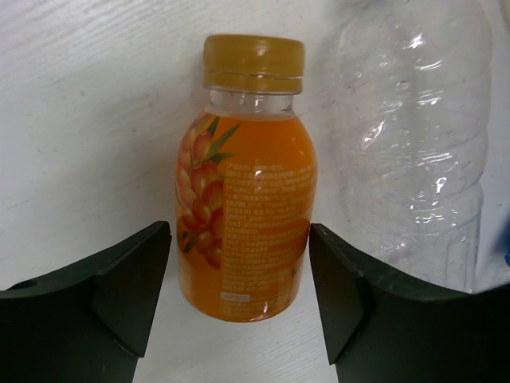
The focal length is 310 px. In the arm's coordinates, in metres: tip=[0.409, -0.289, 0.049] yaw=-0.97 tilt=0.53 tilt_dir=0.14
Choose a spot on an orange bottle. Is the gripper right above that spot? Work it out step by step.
Orange bottle: at (247, 199)
Going straight down, the gripper lands at: (237, 229)
Offset right in the image ≈ -0.002 m
Offset up in the image ≈ 0.028 m
Image right, in the arm's axes = (cos(yaw), sin(yaw)) = (cos(-0.97), sin(-0.97)) = (0.565, -0.825)
Image up, in the arm's axes = (-sin(yaw), cos(yaw)) = (0.825, 0.565)
Move = offset right * image right + offset up * image up = -0.002 * (0.565, -0.825) + 0.028 * (0.825, 0.565) = (0.022, 0.017) m
Target = tip + move = (0.409, -0.289) + (0.022, 0.017) = (0.431, -0.272) m
Length of the move = sqrt(0.022^2 + 0.017^2) = 0.028 m
Lined up (within 0.02 m)? 0.028 >= 0.02, so no
